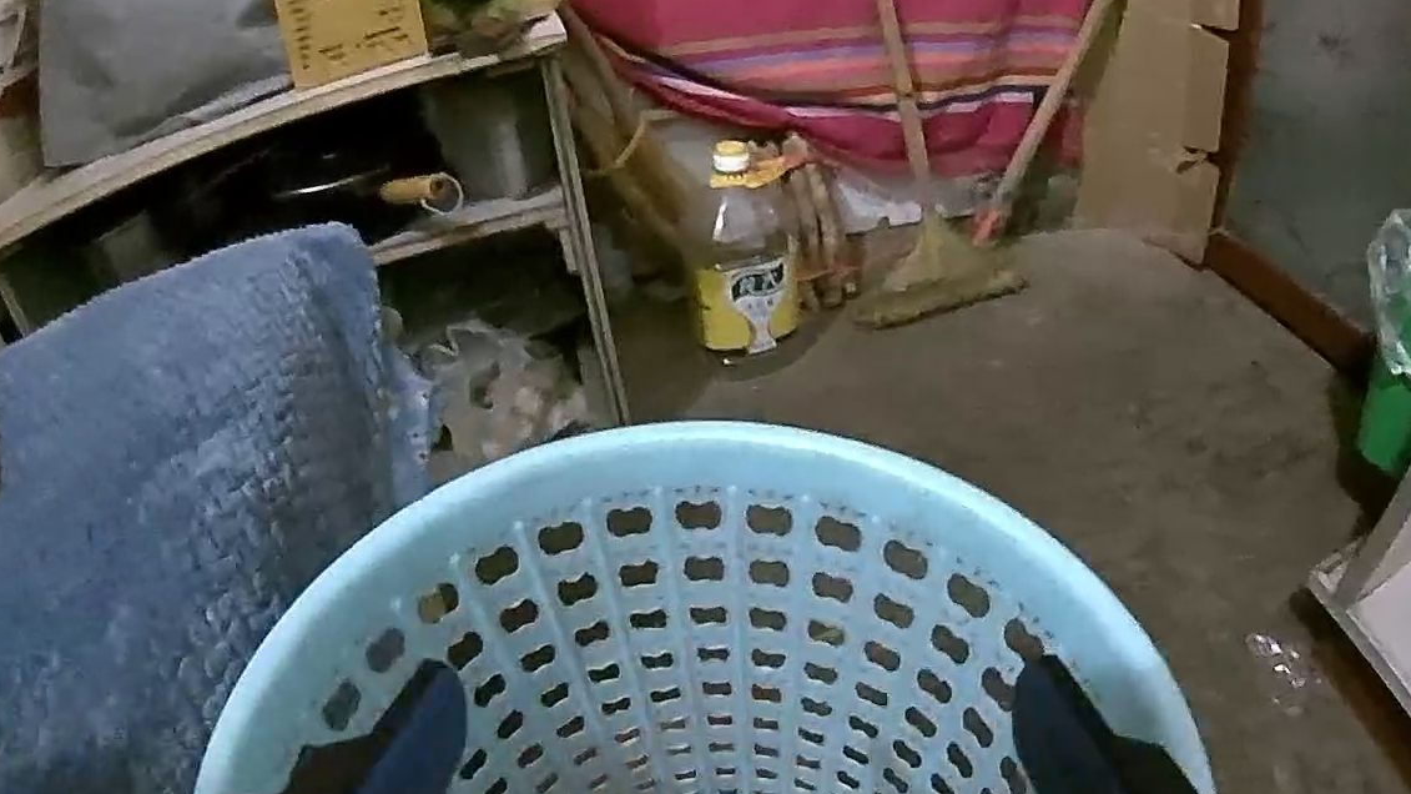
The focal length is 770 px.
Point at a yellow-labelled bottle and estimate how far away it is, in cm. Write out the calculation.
Position in the image: (742, 280)
Edge pixels: (738, 141), (749, 358)
Size in the image = sqrt((749 - 738)^2 + (358 - 141)^2) = 217 px
Real size: about 30.7 cm
Distance from the camera = focal length * real size / size in the image = 770 * 30.7 / 217 = 108.9 cm
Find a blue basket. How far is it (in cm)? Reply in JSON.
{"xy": [756, 618], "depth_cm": 27.8}
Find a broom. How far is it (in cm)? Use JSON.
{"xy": [943, 274], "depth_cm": 123.0}
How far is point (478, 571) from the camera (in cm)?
23.4
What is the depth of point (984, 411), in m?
1.035
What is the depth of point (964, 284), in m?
1.229
